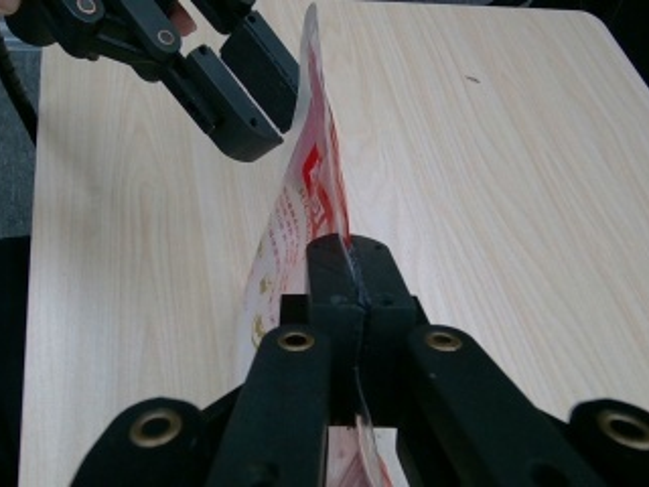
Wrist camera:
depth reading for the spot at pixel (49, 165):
11.7in.
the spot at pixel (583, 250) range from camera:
14.6in.
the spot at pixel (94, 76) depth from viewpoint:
13.3in.
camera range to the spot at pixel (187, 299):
11.0in.
